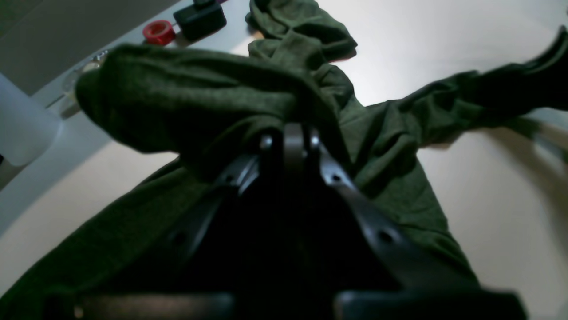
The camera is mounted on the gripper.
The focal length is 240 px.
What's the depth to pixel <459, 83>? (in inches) The camera is 8.6 inches from pixel <459, 83>.
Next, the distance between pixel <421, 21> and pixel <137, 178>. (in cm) Roughly 37.3 centimeters in a straight line.
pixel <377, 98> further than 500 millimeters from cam no
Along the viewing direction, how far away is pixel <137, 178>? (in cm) Roughly 24.1 centimeters.
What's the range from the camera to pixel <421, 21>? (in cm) Somewhere near 29.6 centimeters.
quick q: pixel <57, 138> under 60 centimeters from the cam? yes
